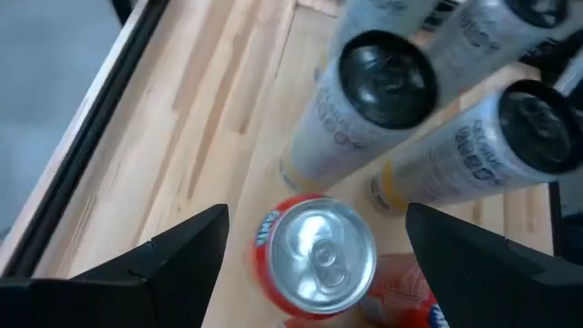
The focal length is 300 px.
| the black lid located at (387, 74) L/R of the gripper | right |
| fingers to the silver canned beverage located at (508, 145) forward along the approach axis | 1.8 inches |
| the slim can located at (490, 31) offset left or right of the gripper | right 4.7 inches |
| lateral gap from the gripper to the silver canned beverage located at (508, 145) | right 3.8 inches |
